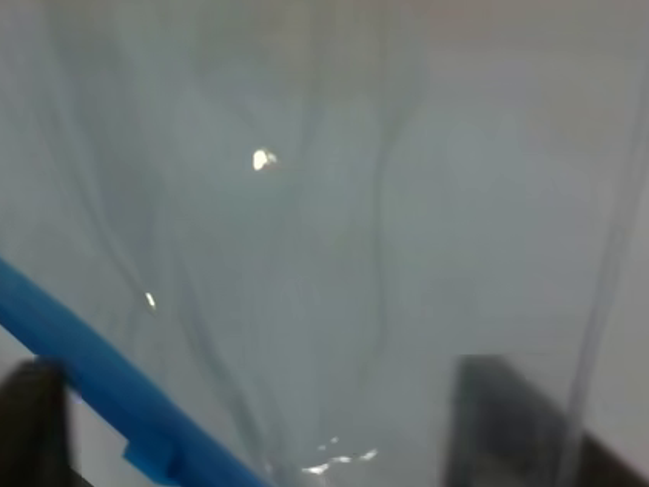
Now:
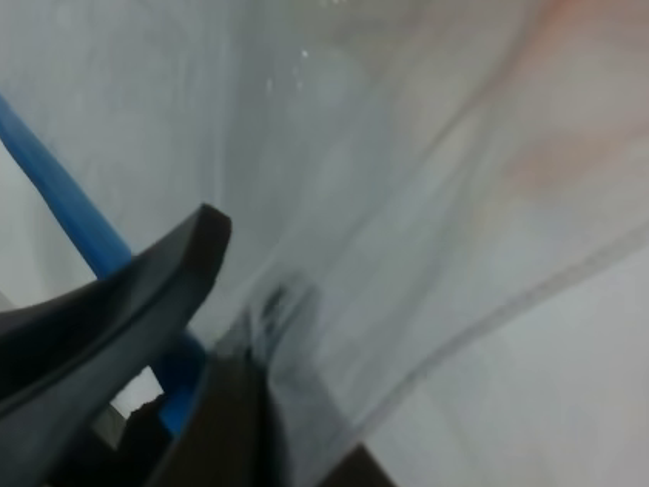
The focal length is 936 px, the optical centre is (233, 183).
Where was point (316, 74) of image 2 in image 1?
[157, 94]
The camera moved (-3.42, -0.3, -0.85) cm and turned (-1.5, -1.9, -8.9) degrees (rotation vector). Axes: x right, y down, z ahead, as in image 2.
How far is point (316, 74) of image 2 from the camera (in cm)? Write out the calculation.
In image 1: (157, 94)
Lens distortion: small
Corrected for the turn = (157, 94) rotated by (1.5, 1.9, 8.9) degrees = (204, 61)
Disparity in x = 204 - 316 = -112 px
Pixels from centre = 204 - 233 = -29 px
Depth = (focal length * move right - pixels from centre * move ahead) / disparity = (936 * (-3.42) - (-29) * (-0.85)) / (-112) = (-3201.12 - 24.65) / (-112) = -3225.77 / (-112) = 28.8 cm
